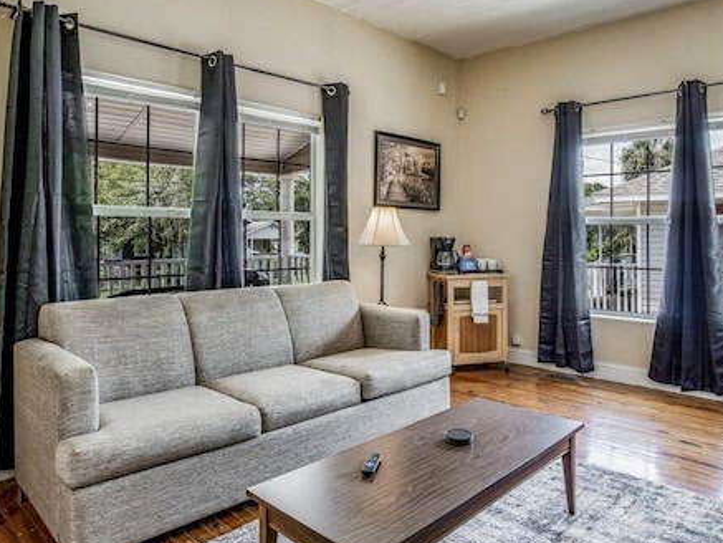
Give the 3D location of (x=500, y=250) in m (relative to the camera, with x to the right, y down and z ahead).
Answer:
(1.28, -0.19, 5.06)

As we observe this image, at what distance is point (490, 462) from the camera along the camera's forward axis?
190cm

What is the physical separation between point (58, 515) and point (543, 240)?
3882mm

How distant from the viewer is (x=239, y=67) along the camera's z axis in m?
3.58

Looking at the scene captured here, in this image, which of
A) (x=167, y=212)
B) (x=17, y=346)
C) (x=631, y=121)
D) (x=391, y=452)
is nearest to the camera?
(x=391, y=452)

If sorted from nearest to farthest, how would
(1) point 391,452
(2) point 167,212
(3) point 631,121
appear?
(1) point 391,452, (2) point 167,212, (3) point 631,121

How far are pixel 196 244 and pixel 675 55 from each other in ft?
12.0

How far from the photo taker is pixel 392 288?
477 centimetres

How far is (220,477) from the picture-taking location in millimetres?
2333

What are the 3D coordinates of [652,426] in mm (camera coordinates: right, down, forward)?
(1770, 936, 3355)

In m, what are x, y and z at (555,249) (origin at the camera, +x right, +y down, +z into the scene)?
(1.59, -0.19, 4.50)

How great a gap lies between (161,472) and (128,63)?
86.0 inches

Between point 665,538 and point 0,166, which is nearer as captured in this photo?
point 665,538

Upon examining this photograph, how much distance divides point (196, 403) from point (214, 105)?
1.79 metres

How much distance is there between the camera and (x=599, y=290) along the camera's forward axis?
4623mm

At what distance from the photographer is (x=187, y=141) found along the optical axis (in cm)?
347

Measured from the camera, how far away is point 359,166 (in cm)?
442

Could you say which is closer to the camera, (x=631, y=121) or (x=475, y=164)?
(x=631, y=121)

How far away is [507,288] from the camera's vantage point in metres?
4.81

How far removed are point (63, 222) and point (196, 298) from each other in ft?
2.41

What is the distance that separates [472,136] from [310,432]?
3.50 meters

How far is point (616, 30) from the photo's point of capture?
14.0 ft

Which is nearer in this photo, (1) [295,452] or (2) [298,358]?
(1) [295,452]
